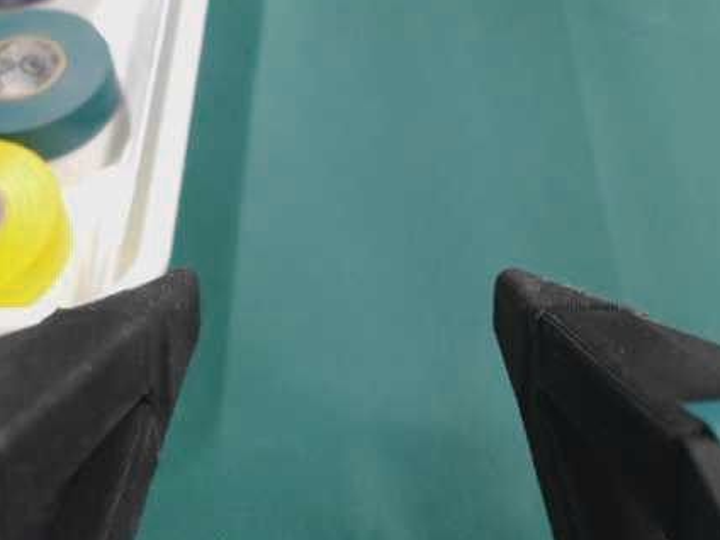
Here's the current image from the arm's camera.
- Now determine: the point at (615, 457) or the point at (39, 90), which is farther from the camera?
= point at (39, 90)
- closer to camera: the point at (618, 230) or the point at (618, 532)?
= point at (618, 532)
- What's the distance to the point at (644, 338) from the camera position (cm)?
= 12.4
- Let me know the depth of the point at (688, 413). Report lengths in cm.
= 10.0
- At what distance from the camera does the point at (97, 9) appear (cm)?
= 46.5
